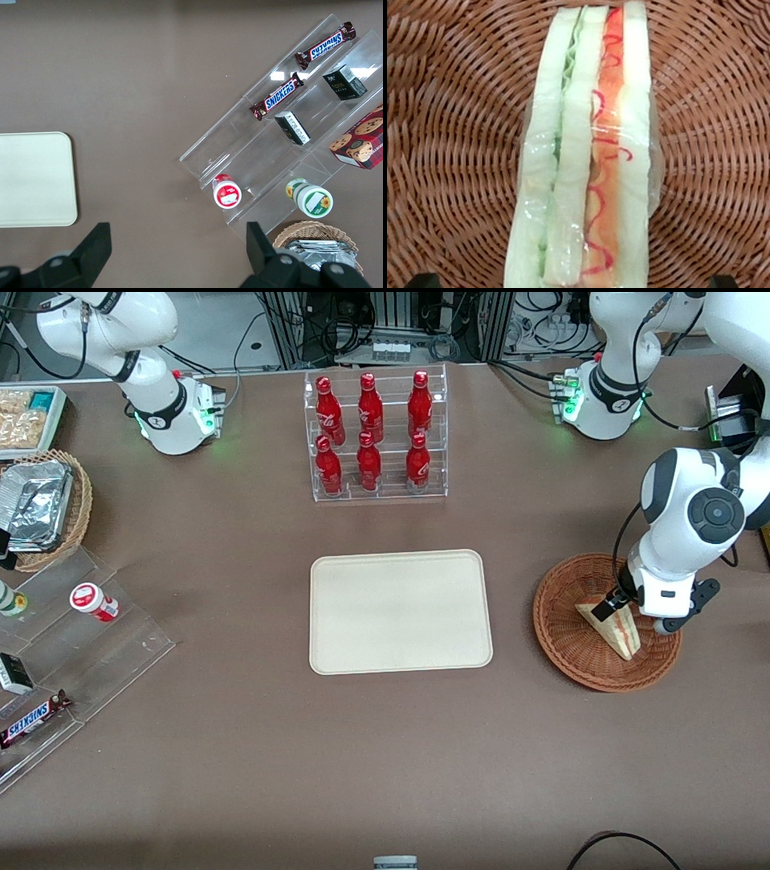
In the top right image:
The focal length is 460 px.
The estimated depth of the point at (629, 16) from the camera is 21 cm.
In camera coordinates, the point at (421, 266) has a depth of 27 cm.
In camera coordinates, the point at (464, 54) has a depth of 26 cm.
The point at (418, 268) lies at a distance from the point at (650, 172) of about 16 cm.
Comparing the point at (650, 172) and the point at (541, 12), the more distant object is the point at (541, 12).
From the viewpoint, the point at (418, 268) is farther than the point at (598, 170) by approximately 10 cm.
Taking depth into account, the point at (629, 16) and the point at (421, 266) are 19 cm apart.
